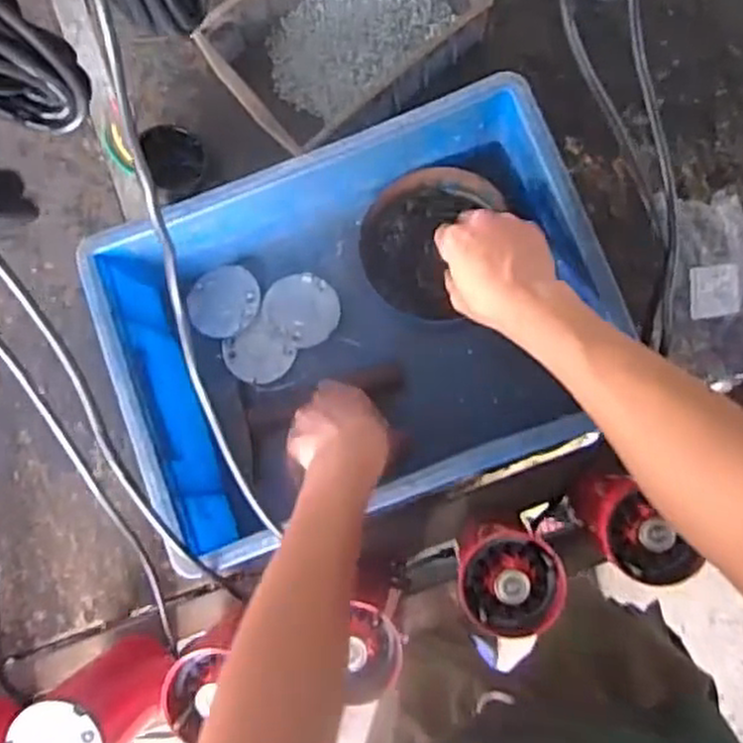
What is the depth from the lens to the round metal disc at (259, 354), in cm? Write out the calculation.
Edges: (231, 373), (283, 335)
Physical size across the line of sight ≈ 6.4 cm
Apparent size = √((283 − 231)² + (373 − 335)²) = 64 px
Focal length ≈ 750 px
Depth = focal length × physical size / apparent size = 750 × 6.4 / 64 = 75.0 cm
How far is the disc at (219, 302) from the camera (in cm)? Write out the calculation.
Edges: (186, 302), (260, 302)
Physical size across the line of sight ≈ 7.4 cm
Apparent size = 260 − 186 = 74 px
Depth = focal length × physical size / apparent size = 750 × 7.4 / 74 = 75.0 cm
